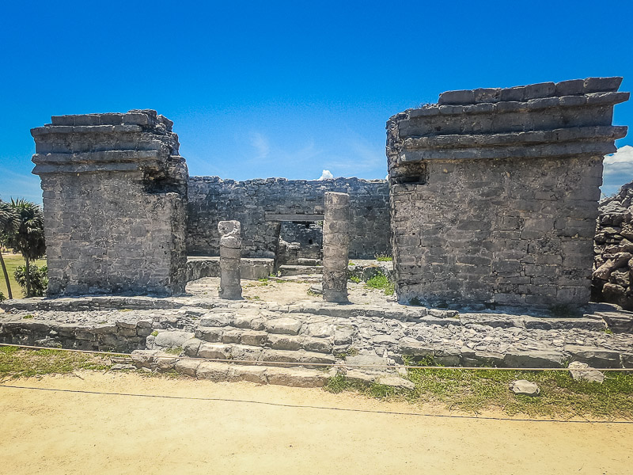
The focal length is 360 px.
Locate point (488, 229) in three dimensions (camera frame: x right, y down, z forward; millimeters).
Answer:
(3334, -161, 6930)

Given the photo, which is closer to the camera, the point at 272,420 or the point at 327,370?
the point at 272,420

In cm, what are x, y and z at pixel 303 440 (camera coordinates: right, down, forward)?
(-15, 230, 405)

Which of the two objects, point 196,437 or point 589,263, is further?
point 589,263

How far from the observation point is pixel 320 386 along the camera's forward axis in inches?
206

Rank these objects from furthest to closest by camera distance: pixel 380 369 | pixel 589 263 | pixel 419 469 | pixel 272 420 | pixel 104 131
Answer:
1. pixel 104 131
2. pixel 589 263
3. pixel 380 369
4. pixel 272 420
5. pixel 419 469

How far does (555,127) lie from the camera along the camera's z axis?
6602 millimetres

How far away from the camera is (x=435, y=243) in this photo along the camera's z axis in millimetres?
7098

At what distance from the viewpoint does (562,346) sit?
567 centimetres

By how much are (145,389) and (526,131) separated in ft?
25.9

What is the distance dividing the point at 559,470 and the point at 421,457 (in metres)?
1.31

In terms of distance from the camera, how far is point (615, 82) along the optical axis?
638cm

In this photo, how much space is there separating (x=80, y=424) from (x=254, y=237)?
1175 centimetres

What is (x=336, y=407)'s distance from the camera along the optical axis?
4.71 metres

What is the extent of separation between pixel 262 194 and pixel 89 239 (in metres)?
8.44

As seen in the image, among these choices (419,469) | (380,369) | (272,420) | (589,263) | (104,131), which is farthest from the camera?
(104,131)

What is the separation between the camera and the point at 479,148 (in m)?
6.79

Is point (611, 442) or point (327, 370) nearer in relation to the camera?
point (611, 442)

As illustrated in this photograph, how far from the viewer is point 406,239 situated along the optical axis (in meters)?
7.18

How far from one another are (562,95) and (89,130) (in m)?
9.78

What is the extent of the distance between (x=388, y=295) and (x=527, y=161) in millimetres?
4095

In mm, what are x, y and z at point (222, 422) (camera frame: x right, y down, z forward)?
(-1163, 2292, 4438)

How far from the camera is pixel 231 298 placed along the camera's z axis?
8.39 metres
